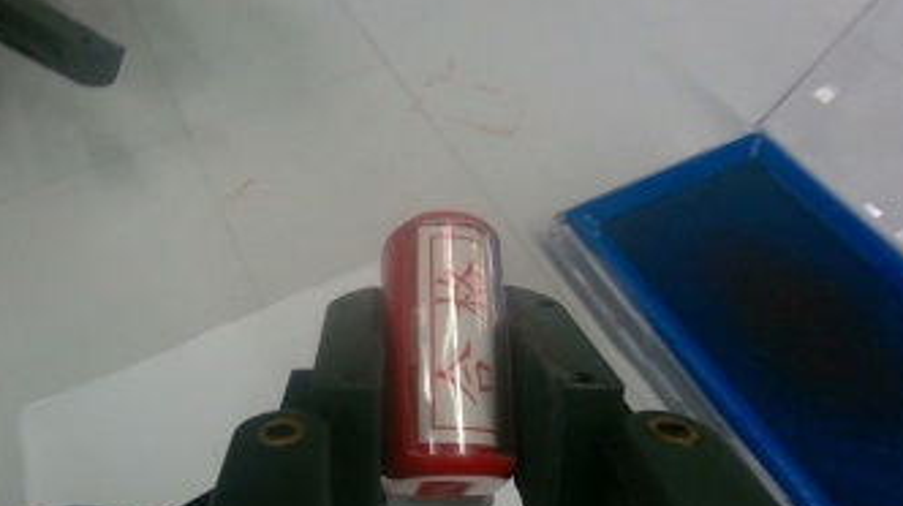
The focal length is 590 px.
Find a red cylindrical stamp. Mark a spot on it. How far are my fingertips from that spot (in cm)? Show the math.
Where the fingertips would meet: pixel (434, 338), depth: about 11.2 cm
Red cylindrical stamp: pixel (447, 349), depth: about 8.9 cm
Ahead = object depth - fingertip depth = 8.9 - 11.2 = -2.3 cm
Right of the fingertips: about 0.0 cm
Down from the fingertips: about 0.0 cm
Total distance = sqrt(ahead^2 + right^2 + down^2) = sqrt((-2.3)^2 + 0.0^2 + 0.0^2) = 2.3 cm
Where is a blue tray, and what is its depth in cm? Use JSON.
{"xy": [811, 330], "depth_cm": 17.1}
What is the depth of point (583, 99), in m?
0.245
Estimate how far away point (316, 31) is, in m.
0.274
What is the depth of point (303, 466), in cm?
6.4
